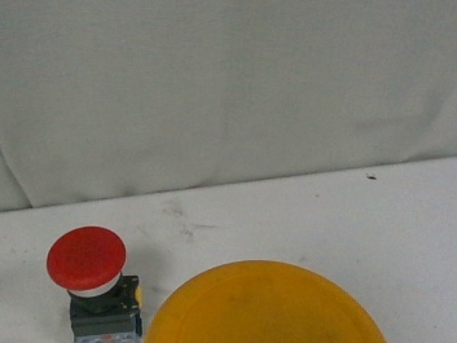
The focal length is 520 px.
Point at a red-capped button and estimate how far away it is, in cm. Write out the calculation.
Pixel: (86, 258)
Edge pixels: (47, 258), (124, 258)
Span in pixels = 124 - 47 = 77 px
Physical span: about 3.7 cm
Distance from the camera = focal length * physical span / span in pixels = 520 * 3.7 / 77 = 25.0 cm
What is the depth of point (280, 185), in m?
0.372
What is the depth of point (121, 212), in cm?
36.4
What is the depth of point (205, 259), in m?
0.332
